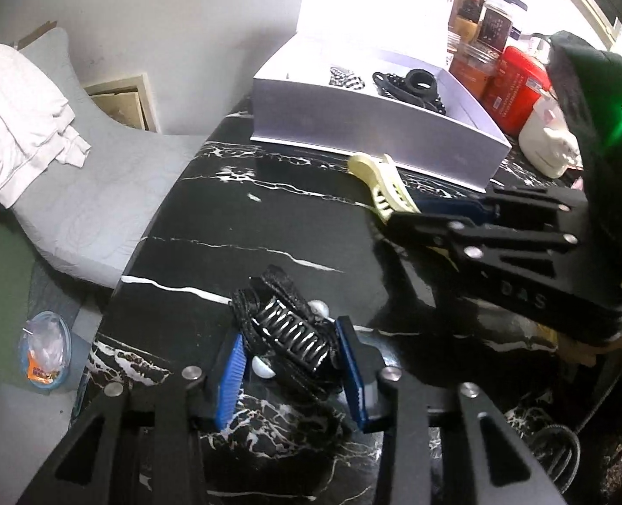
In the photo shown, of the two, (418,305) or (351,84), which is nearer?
(418,305)

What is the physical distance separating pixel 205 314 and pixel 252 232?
0.058 metres

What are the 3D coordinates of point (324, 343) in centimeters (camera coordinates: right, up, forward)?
(0.6, -3.6, 10.2)

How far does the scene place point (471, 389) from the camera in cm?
6.5

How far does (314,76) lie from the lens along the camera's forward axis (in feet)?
0.876

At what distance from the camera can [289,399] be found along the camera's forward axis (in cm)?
11.1

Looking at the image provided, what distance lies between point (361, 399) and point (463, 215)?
0.127 m

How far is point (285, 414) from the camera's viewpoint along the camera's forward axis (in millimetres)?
107

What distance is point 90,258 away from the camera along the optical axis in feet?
1.365

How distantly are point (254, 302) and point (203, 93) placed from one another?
2.371 feet

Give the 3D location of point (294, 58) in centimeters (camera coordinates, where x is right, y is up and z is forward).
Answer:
(-1.8, 25.3, 28.3)

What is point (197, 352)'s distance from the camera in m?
0.116

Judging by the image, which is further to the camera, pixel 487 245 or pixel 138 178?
pixel 138 178

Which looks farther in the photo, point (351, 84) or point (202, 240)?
point (351, 84)

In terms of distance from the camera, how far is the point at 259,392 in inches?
4.37

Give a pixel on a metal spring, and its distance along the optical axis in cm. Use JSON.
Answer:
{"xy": [292, 333], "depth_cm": 10.1}

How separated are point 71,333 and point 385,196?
918 mm

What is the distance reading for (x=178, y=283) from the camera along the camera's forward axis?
5.31 inches
